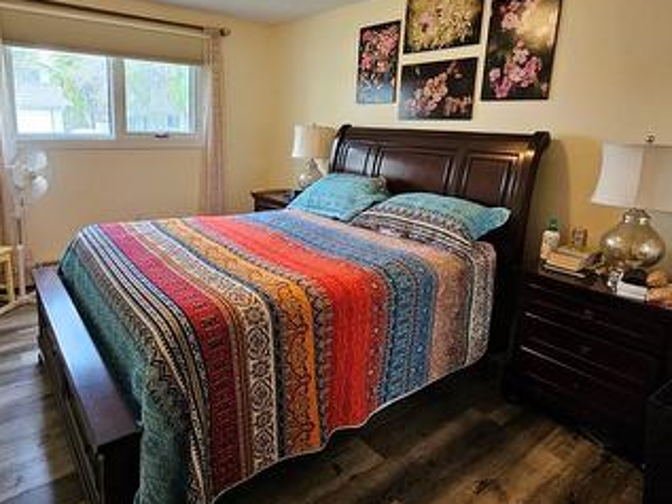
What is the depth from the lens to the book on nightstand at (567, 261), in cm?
217.4
